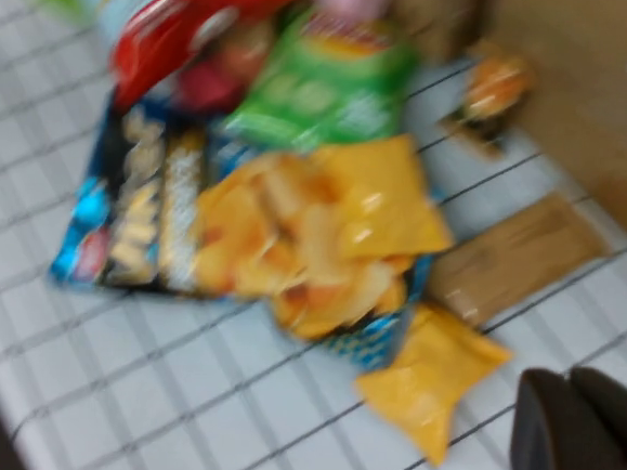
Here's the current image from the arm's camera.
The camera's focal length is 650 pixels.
[request] the spot at pixel (376, 172) further than 90 cm from cam
(yes/no)
[reply] No.
[request] Give the pixel coordinates of a yellow packet.
[reply] (429, 373)
[request] Give me the range from the camera to the spot at pixel (363, 17). [cm] Leave out the unit.
[reply] 50.8
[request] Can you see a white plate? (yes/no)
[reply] No.
